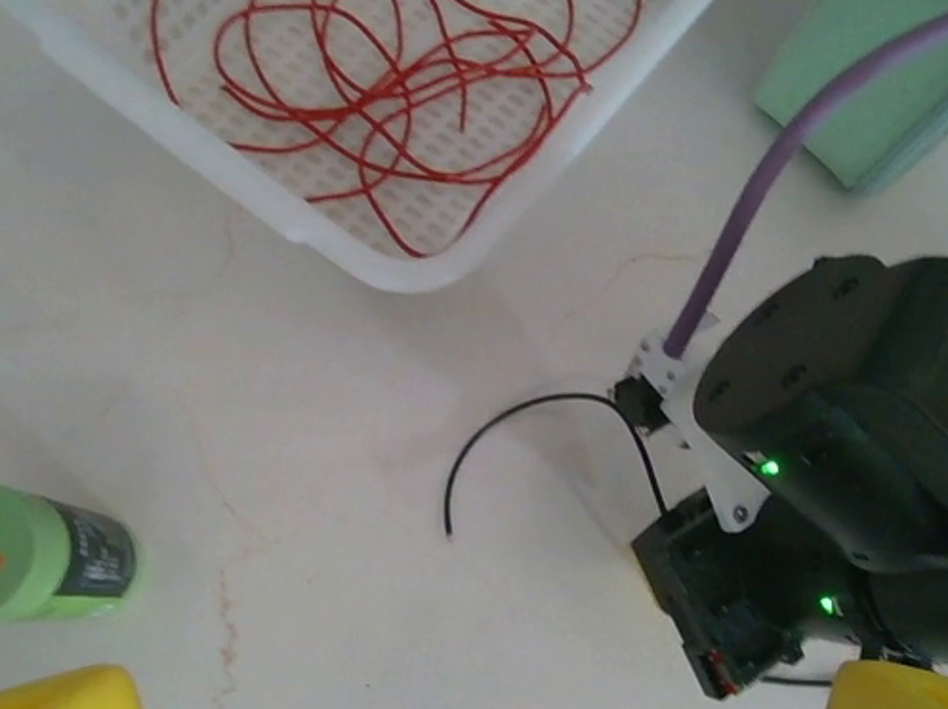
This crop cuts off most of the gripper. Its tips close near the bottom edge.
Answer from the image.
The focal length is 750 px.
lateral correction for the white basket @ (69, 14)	left
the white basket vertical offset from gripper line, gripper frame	up: 9.4 centimetres
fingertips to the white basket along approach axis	32.0 centimetres
